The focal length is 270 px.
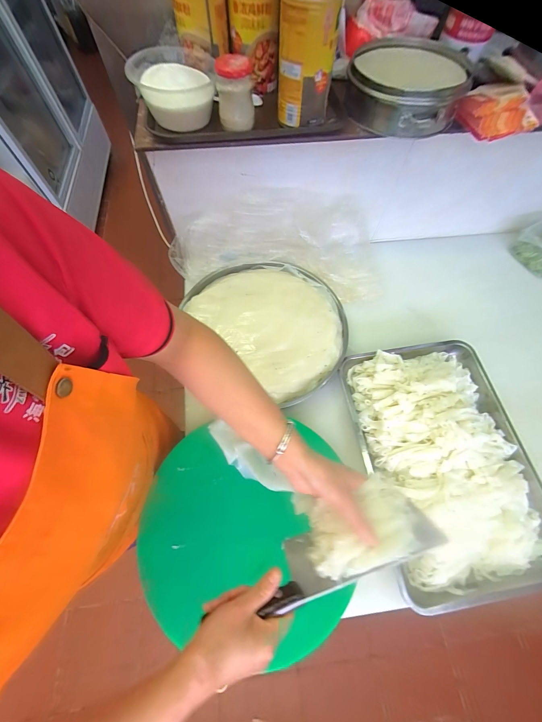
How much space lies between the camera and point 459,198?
72.8 centimetres

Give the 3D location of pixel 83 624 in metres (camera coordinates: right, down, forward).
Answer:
(-0.717, 1.011, 1.049)

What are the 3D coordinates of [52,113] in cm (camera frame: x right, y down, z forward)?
(-118.3, -133.9, 147.9)

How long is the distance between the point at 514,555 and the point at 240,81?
95.2 centimetres

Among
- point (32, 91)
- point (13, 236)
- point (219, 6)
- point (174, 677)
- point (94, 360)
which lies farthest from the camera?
point (32, 91)

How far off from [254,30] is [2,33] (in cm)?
155.0

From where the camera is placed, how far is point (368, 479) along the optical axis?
402 mm

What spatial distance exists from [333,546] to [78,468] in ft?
0.99

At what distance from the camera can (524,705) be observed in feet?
3.06

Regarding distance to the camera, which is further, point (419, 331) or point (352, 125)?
point (419, 331)

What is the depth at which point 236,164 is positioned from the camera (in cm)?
58.9

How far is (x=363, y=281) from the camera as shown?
0.74m

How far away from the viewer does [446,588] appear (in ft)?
1.58

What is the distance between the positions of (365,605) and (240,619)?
1.086 ft

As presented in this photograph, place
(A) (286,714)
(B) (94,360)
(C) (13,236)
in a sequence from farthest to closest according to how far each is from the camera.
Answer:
(A) (286,714) → (B) (94,360) → (C) (13,236)

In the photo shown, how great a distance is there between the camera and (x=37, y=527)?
177 millimetres

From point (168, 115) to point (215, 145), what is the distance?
0.09m

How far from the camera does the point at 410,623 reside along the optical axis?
1066 millimetres

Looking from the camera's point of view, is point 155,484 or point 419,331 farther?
point 419,331

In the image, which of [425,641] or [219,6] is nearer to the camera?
[219,6]

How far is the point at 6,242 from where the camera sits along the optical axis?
160mm

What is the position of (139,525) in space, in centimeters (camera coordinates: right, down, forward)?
(-24.9, 31.3, 52.0)

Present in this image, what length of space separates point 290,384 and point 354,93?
0.58 meters
